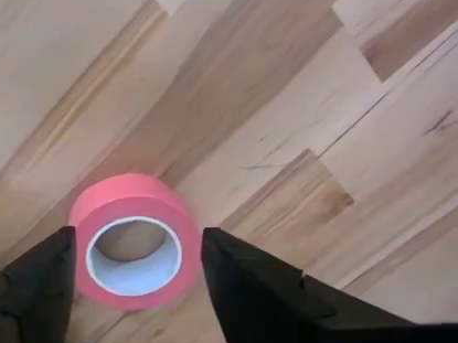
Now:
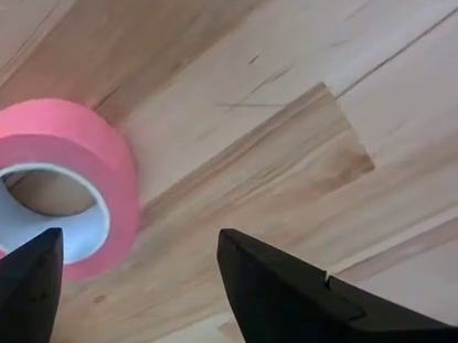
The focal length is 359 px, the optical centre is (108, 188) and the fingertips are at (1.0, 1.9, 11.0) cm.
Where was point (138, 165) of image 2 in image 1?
[193, 214]
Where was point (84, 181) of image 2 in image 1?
[166, 226]
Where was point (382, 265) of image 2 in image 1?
[375, 277]
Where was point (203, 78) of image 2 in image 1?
[231, 152]
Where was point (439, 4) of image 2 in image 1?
[378, 88]
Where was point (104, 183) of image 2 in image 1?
[179, 226]
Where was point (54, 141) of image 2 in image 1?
[138, 200]
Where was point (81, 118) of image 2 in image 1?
[152, 184]
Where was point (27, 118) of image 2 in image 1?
[115, 188]
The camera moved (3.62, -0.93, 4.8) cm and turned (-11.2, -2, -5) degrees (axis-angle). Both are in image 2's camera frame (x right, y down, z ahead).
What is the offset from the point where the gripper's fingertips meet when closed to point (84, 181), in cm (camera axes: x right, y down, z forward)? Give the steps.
Match in image 1: (166, 226)
Lens distortion: small
Without the rotation = (166, 226) rotated by (11.2, 2, 5) degrees = (178, 161)
Disparity in x = 178 − 84 = 94 px
Pixels from centre = 178 − 108 = 70 px
Depth = (focal length × move right − pixels from centre × move ahead) ÷ disparity = (359 × 3.62 − 70 × 4.8) ÷ 94 = (1299.58 − 336) ÷ 94 = 963.58 ÷ 94 = 10.3 cm
Right of the camera = (x − centre x) × depth ÷ focal length = (84 − 108) × 10.3 ÷ 359 = -0.7 cm
Down from the camera = (y − centre y) × depth ÷ focal length = (181 − 188) × 10.3 ÷ 359 = -0.2 cm
Offset = (right, down, depth) − fingertips = (-0.7, -0.2, 10.3) − (1.0, 1.9, 11.0) = (-1.7, -2.1, -0.7) cm
Between the fingers? no
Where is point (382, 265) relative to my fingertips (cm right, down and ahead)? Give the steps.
Match in image 1: (375, 277)
Lens distortion: small
Without the rotation = (375, 277) rotated by (11.2, 2, 5) degrees = (379, 230)
Disparity in y = 230 − 265 = -35 px
Pixels from centre = 230 − 188 = 42 px
Depth = (focal length × move down − pixels from centre × move ahead) ÷ disparity = (359 × (-0.93) − 42 × 4.8) ÷ (-35) = (-333.87 − 201.6) ÷ (-35) = -535.47 ÷ (-35) = 15.3 cm
Right of the camera ≈ 11.9 cm
Down from the camera ≈ 3.3 cm
Offset = (right, down, depth) − fingertips = (11.9, 3.3, 15.3) − (1.0, 1.9, 11.0) = (10.9, 1.4, 4.3) cm
Between the fingers? no
